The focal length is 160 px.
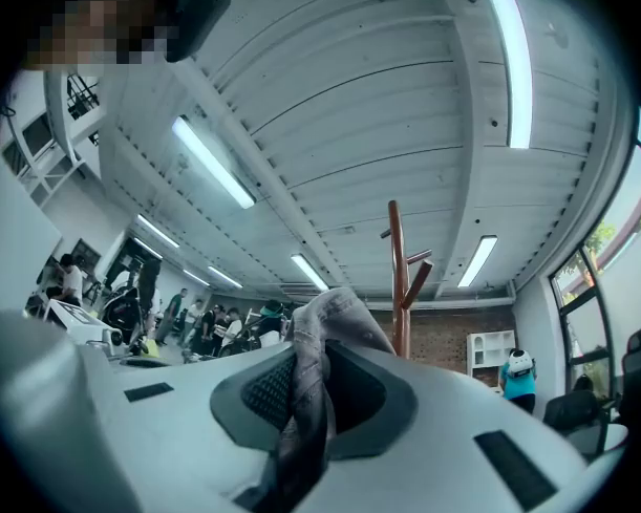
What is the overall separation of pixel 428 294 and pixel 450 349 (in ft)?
4.234

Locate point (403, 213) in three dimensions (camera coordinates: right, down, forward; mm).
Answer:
(987, -513, 1731)

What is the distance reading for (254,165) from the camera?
1.473 m

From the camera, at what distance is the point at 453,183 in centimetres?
124.4

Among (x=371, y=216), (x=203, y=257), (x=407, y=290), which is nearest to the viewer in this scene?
(x=407, y=290)

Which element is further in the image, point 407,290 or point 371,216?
point 371,216

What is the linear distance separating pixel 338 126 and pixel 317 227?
1341mm

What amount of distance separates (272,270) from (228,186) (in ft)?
8.782

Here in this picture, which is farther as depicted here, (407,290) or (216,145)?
(216,145)

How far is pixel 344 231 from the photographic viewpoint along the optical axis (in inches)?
87.31

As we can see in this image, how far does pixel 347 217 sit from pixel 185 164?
1.992 meters

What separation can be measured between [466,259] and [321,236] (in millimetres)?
2400

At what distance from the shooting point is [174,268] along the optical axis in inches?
162.76

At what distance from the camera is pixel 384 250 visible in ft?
7.751

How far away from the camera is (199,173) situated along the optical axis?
1.743 meters

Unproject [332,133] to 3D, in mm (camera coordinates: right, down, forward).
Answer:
(103, -1089, 1199)

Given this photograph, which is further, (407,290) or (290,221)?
(290,221)

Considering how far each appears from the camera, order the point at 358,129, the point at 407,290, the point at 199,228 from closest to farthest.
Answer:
the point at 407,290 < the point at 358,129 < the point at 199,228

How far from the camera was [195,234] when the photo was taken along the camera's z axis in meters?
3.175

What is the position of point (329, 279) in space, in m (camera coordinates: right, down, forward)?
(0.217, 0.532, 3.611)

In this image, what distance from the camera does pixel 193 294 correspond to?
182.97 inches

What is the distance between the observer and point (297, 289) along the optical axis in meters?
4.324

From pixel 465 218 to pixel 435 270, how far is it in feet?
4.678
